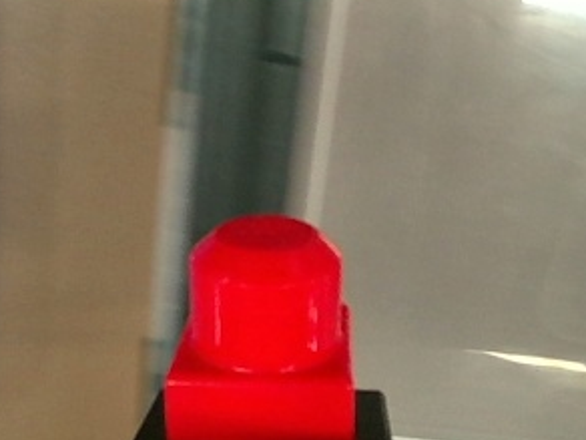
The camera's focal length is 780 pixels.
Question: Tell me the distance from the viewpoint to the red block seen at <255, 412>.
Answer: 13.2 centimeters.

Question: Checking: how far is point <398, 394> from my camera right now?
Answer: 42.5 centimeters.

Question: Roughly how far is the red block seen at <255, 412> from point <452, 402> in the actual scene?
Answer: 31.6 centimeters.

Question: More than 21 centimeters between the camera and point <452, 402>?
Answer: Yes.

